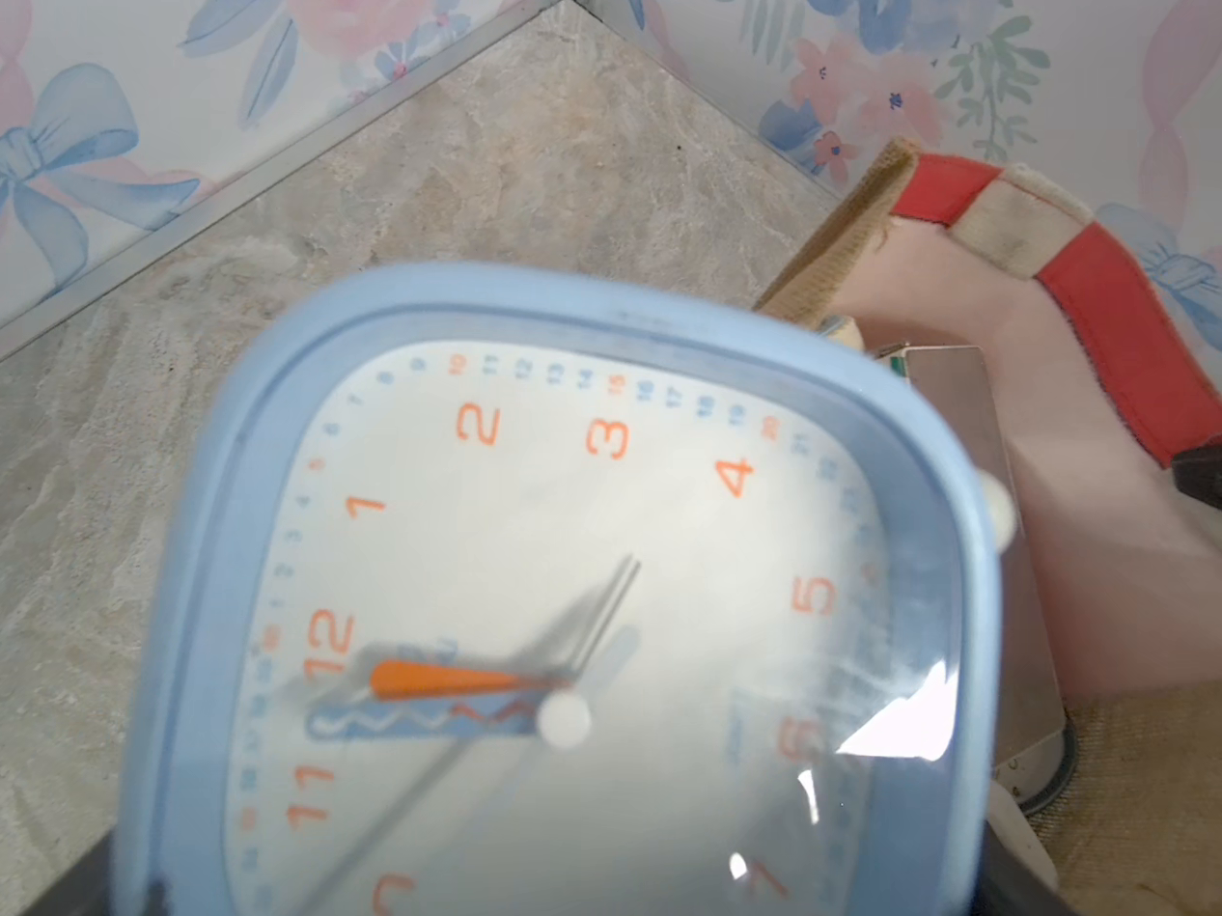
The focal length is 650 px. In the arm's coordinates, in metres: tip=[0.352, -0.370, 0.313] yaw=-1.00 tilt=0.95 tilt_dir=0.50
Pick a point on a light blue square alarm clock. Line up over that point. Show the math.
Light blue square alarm clock: pixel (557, 622)
Spot straight below the gripper: (569, 775)
Gap right in the picture ~ -0.005 m
Gap up in the picture ~ 0.015 m
Picture right, in the arm's axes = (cos(yaw), sin(yaw)) = (cos(-1.00), sin(-1.00)) = (0.540, -0.841)
Picture up, in the arm's axes = (-sin(yaw), cos(yaw)) = (0.841, 0.540)
Move = gap right * picture right + gap up * picture up = -0.005 * (0.540, -0.841) + 0.015 * (0.841, 0.540) = (0.010, 0.012) m
New position = tip + move = (0.352, -0.370) + (0.010, 0.012) = (0.362, -0.358) m
Distance to move = sqrt(0.010**2 + 0.012**2) = 0.016 m
Lined up to begin with (within 0.02 m)? 0.016 < 0.02, so yes
